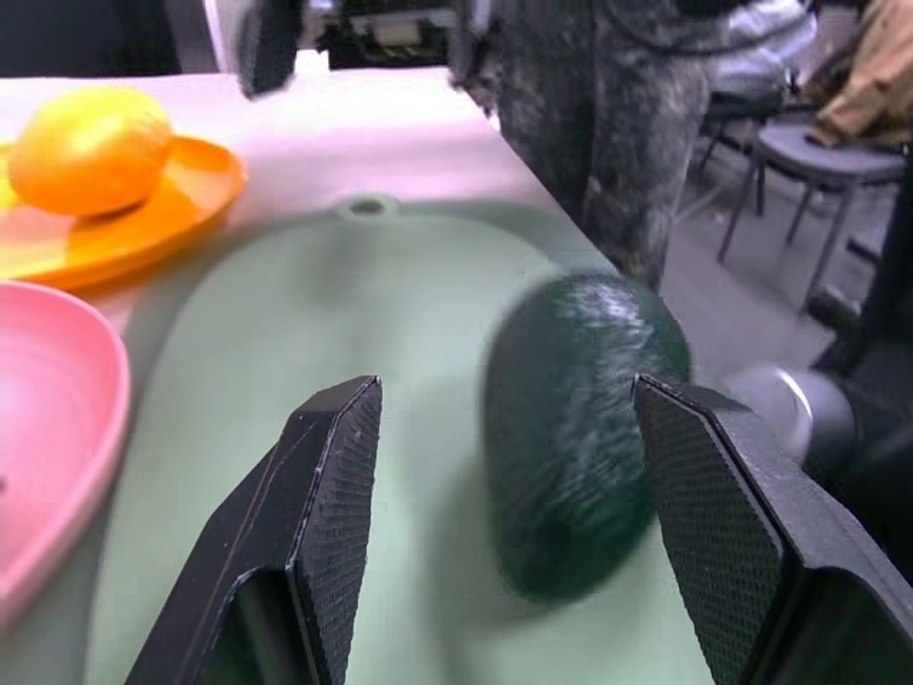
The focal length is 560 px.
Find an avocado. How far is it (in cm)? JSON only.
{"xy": [579, 428], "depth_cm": 12.8}
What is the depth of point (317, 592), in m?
0.065
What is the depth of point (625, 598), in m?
0.131
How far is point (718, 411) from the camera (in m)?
0.079
